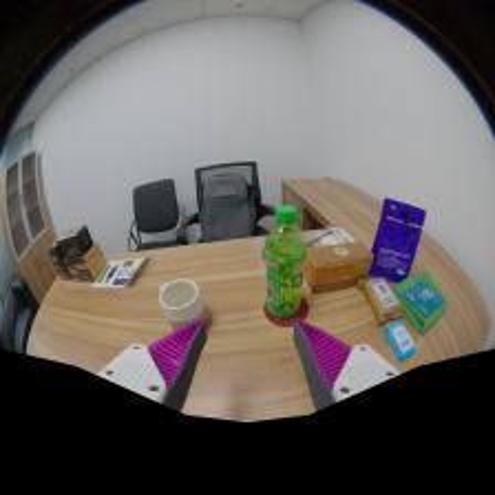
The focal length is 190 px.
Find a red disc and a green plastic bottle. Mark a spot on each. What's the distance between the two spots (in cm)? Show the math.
Red disc: at (306, 306), depth ≈ 35.4 cm
Green plastic bottle: at (286, 250), depth ≈ 26.2 cm
Difference across the image ≈ 12.6 cm
Depth difference = 35.4 − 26.2 = 9.2 cm
Straight-line distance = √(difference across the image² + depth difference²) = √(12.6² + 9.2²) = 15.6 cm
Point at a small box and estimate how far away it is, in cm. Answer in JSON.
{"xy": [341, 266], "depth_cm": 35.1}
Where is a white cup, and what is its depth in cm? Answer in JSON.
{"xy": [184, 310], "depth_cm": 28.4}
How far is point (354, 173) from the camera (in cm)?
109.1
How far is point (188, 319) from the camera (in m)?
0.295
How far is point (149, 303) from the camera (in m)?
0.391
